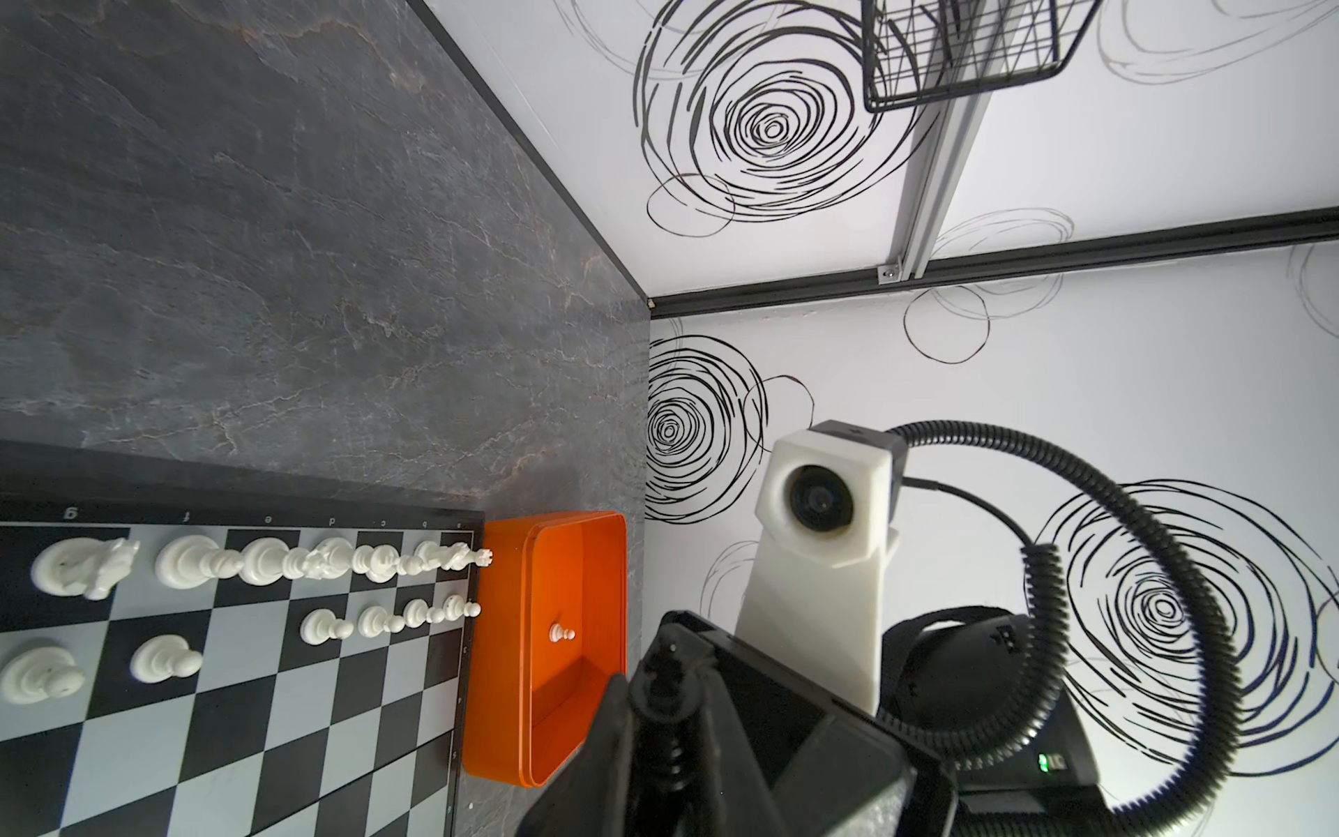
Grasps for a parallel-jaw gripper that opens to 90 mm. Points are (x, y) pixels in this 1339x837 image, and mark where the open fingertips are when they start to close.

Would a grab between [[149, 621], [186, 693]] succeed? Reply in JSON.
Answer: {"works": true}

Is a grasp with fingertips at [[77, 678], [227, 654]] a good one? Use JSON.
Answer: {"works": true}

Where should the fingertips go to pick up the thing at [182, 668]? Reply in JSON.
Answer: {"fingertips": [[139, 722], [179, 603]]}

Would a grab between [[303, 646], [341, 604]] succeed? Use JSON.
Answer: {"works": true}

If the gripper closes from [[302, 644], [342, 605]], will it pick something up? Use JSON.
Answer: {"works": true}

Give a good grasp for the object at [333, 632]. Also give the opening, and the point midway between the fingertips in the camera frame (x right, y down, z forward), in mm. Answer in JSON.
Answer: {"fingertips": [[296, 654], [348, 598]], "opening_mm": 32, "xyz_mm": [-176, 95, 241]}

